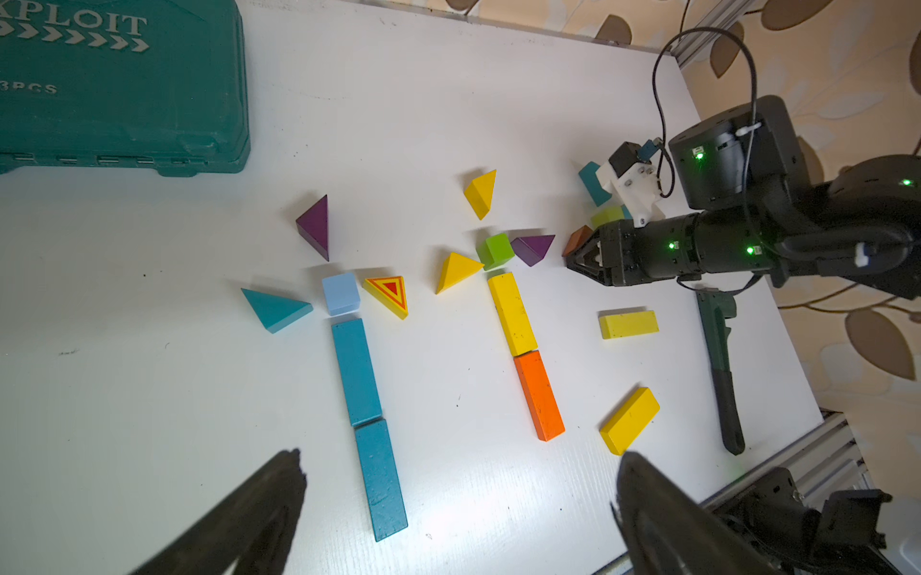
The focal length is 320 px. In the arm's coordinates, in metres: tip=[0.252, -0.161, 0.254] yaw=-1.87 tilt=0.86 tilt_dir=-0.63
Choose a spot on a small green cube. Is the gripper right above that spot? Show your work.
Small green cube: pixel (494, 252)
Where the gripper would land: (374, 425)
Offset right in the picture ≈ 0.119 m
Offset up in the picture ≈ 0.172 m
Picture right, in the arm's axes = (cos(yaw), sin(yaw)) = (cos(-1.87), sin(-1.87)) = (-0.295, -0.956)
Picture up, in the arm's axes = (-sin(yaw), cos(yaw)) = (0.956, -0.295)
Move = offset right × picture right + offset up × picture up = 0.119 × (-0.295, -0.956) + 0.172 × (0.956, -0.295) = (0.129, -0.165) m
Goal = tip + move = (0.252, -0.161) + (0.129, -0.165) = (0.381, -0.326) m
Length of the move = √(0.129² + (-0.165)²) = 0.209 m
Lined up (within 0.02 m)? 0.209 ≥ 0.02, so no
